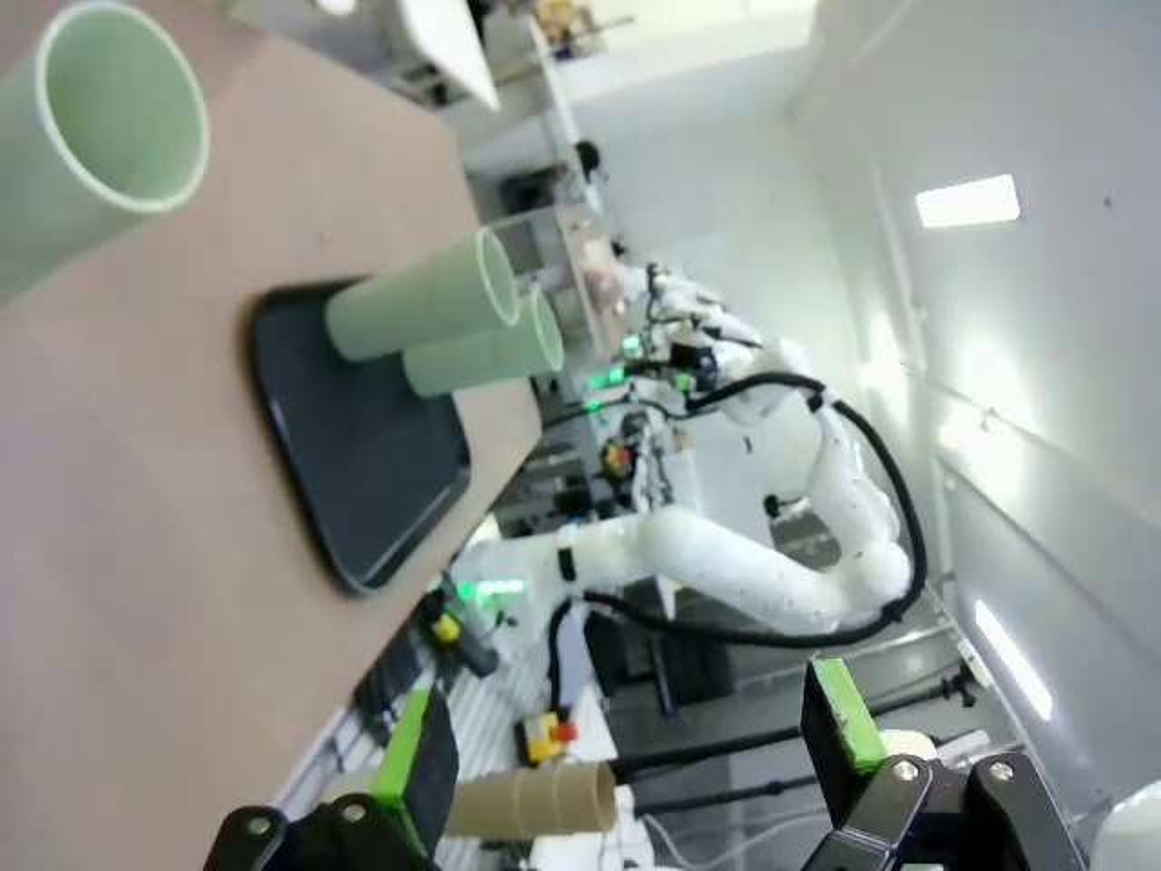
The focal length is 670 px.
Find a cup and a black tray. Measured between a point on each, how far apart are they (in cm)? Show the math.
Cup: pixel (526, 349), depth: about 67.2 cm
Black tray: pixel (376, 458), depth: about 59.7 cm
Offset in the image plane: about 17.3 cm
Depth offset = 67.2 - 59.7 = 7.5 cm
Straight-line distance = sqrt(offset in the image plane^2 + depth offset^2) = sqrt(17.3^2 + 7.5^2) = 18.9 cm
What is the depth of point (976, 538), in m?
3.30
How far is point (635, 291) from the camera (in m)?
2.43
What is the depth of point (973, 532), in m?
3.34
